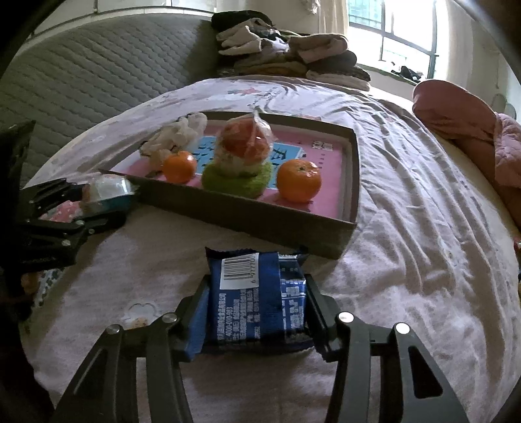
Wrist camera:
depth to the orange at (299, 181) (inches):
6
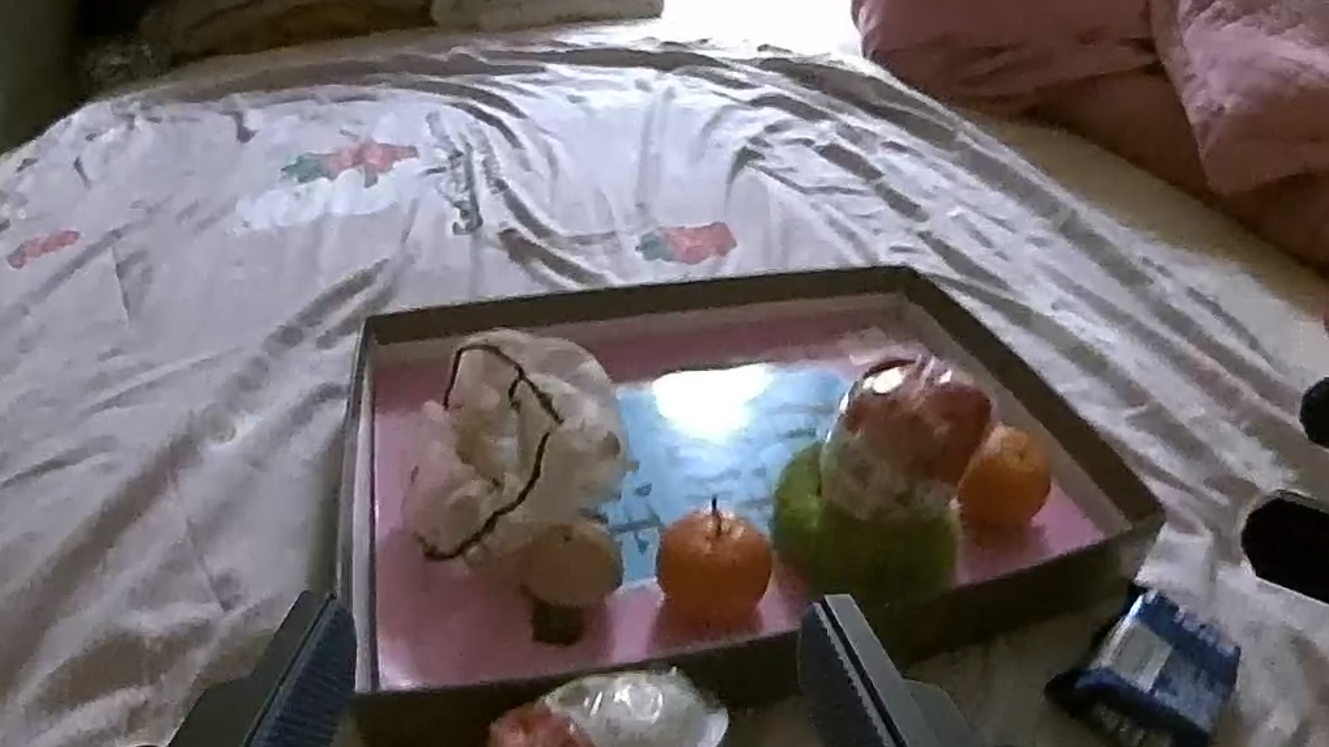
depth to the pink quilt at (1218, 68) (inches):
23
